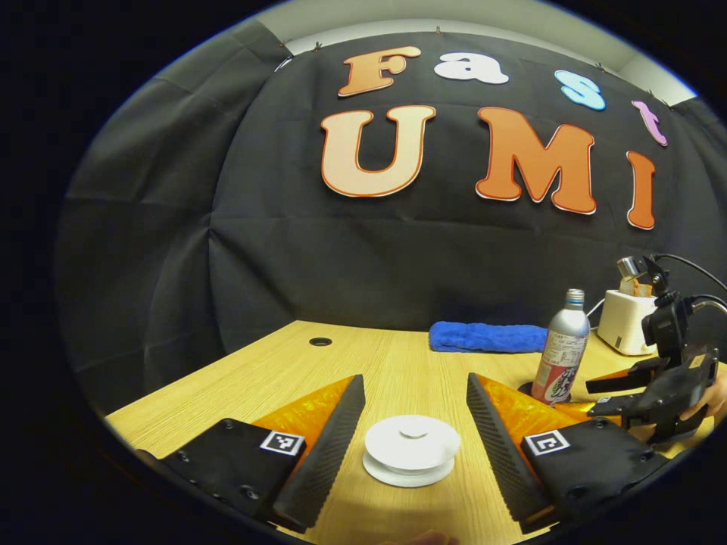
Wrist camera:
farther from camera: pixel 490,199 or pixel 374,174?
a) pixel 374,174 b) pixel 490,199

a

What distance separates pixel 382,166 from pixel 401,162?
a) 11.4 cm b) 5.2 cm

b

Pixel 382,166 is how far from the camera?
a) 55.6 cm b) 25.6 cm c) 11.8 cm

a

